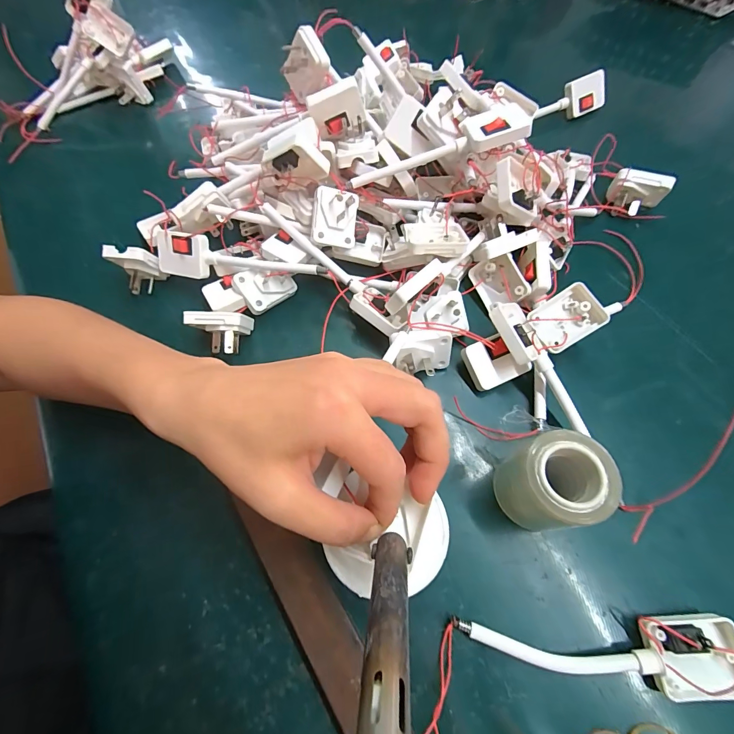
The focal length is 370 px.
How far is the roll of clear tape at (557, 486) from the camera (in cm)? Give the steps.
Edges: (492, 482), (622, 482)
True size ≈ 8.2 cm
Size in the image = 622 − 492 = 130 px
Depth = focal length × true size ÷ size in the image = 370 × 8.2 ÷ 130 = 23.3 cm
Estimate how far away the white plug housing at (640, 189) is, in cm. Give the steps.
Edges: (606, 190), (672, 189)
True size ≈ 6.3 cm
Size in the image = √((672 − 606)² + (190 − 189)²) = 66 px
Depth = focal length × true size ÷ size in the image = 370 × 6.3 ÷ 66 = 35.3 cm
